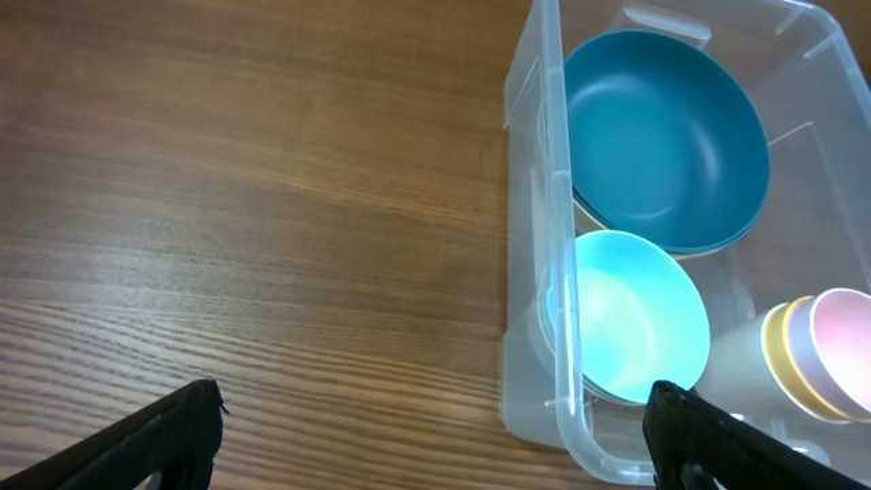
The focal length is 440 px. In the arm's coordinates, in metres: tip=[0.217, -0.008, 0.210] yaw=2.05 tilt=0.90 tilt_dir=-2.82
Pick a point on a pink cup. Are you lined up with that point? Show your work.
Pink cup: at (830, 327)
Where the gripper would land if lowered straight down: (366, 433)
Gap right in the image ≈ 0.259 m
Gap up in the image ≈ 0.058 m
Image right, in the arm's axes = (cos(yaw), sin(yaw)) = (cos(2.05), sin(2.05)) = (-0.461, 0.887)
Image up, in the arm's axes = (-sin(yaw), cos(yaw)) = (-0.887, -0.461)
Move = gap right * image right + gap up * image up = 0.259 * (-0.461, 0.887) + 0.058 * (-0.887, -0.461) = (-0.171, 0.203) m
Target = tip + move = (0.217, -0.008) + (-0.171, 0.203) = (0.046, 0.195) m
Distance to move = sqrt((-0.171)^2 + 0.203^2) = 0.265 m
Lined up (within 0.02 m)? 0.265 >= 0.02, so no
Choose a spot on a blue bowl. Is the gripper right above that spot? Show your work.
Blue bowl: at (667, 136)
Where the gripper would land if lowered straight down: (366, 433)
Gap right in the image ≈ 0.260 m
Gap up in the image ≈ 0.262 m
Image right, in the arm's axes = (cos(yaw), sin(yaw)) = (cos(2.05), sin(2.05)) = (-0.461, 0.887)
Image up, in the arm's axes = (-sin(yaw), cos(yaw)) = (-0.887, -0.461)
Move = gap right * image right + gap up * image up = 0.260 * (-0.461, 0.887) + 0.262 * (-0.887, -0.461) = (-0.352, 0.110) m
Target = tip + move = (0.217, -0.008) + (-0.352, 0.110) = (-0.135, 0.102) m
Distance to move = sqrt((-0.352)^2 + 0.110^2) = 0.369 m
Lined up (within 0.02 m)? 0.369 >= 0.02, so no
